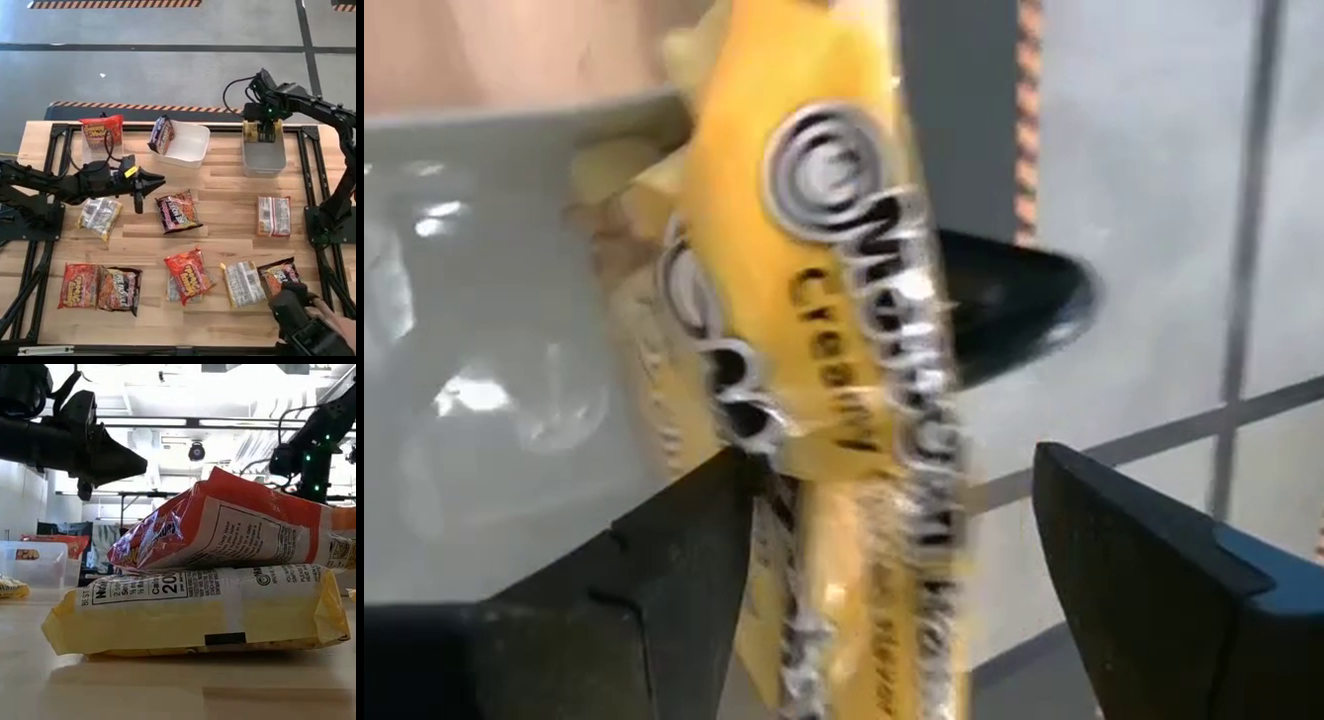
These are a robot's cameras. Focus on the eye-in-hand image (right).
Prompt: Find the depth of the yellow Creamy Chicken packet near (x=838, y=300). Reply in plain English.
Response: Close to 0.080 meters.

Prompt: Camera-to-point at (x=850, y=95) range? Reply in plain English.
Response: 0.074 meters or so.

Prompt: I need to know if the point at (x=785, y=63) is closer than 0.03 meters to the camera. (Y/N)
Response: N

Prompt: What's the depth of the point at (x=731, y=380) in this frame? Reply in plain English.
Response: The camera is 0.085 meters from the point at (x=731, y=380).

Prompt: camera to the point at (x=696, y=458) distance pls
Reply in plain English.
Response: Its depth is about 0.125 meters.

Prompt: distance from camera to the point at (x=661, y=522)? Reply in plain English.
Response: Close to 0.075 meters.

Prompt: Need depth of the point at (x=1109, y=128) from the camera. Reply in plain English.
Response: The camera is 1.277 meters from the point at (x=1109, y=128).

